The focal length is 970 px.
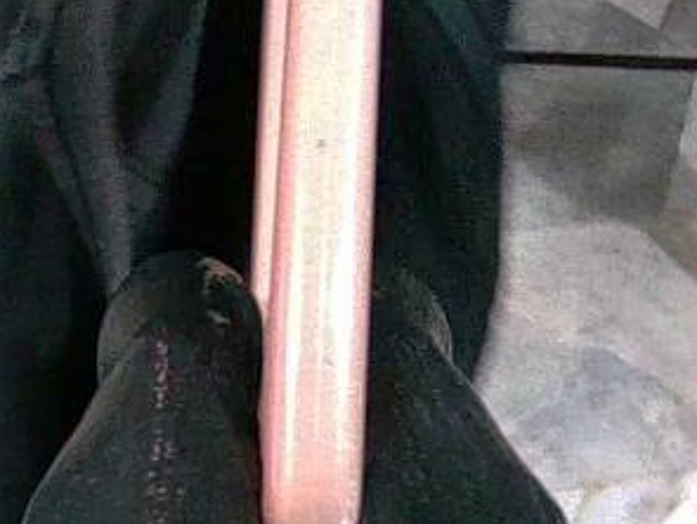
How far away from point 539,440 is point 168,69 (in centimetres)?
88.1

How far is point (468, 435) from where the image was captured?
0.07 meters

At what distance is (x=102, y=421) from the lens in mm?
67

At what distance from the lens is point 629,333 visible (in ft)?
3.43

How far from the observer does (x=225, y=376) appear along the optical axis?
72mm

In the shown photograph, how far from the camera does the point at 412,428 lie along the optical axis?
69 millimetres

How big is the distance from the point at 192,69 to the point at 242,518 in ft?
0.20

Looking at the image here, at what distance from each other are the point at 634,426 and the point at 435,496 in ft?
3.13

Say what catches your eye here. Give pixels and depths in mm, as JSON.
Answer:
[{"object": "pink bar", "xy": [322, 41], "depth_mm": 75}]

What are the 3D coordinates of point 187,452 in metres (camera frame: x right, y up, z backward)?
(-0.011, -0.013, -0.063)

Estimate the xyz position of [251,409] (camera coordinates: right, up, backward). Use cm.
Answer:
(-0.7, -1.1, -7.1)

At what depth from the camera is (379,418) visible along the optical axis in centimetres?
6.9

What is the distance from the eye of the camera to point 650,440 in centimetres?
96.3

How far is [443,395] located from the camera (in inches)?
2.87

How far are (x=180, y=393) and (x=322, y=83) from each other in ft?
0.08
